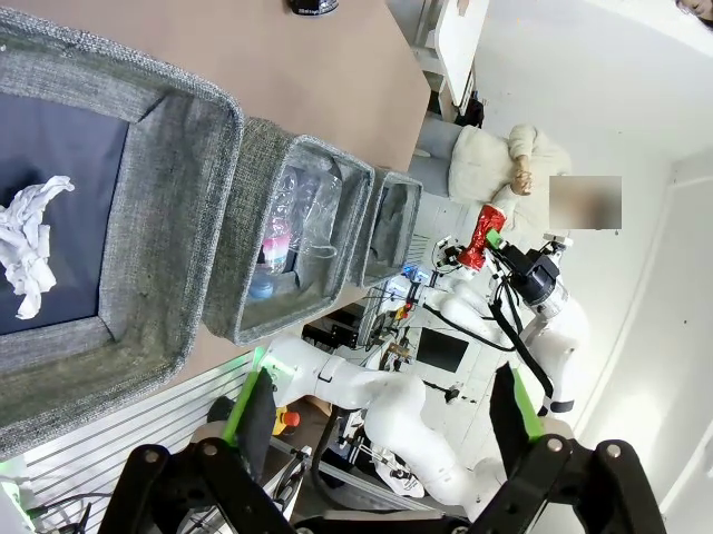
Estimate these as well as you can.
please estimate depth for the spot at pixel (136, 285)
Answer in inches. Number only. 12.2
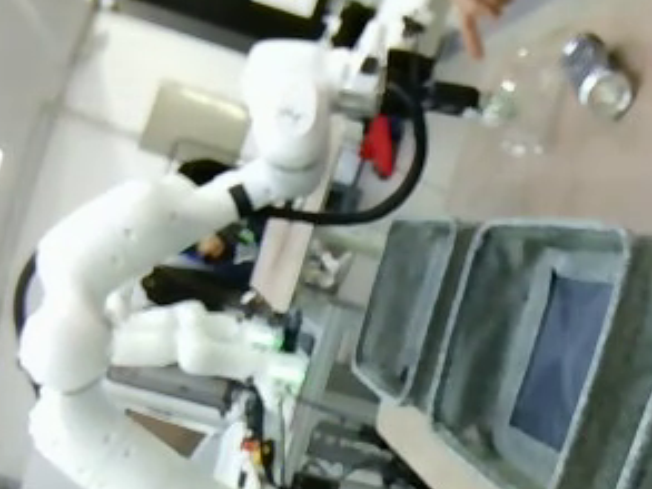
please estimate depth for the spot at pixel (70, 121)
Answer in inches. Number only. 239.1
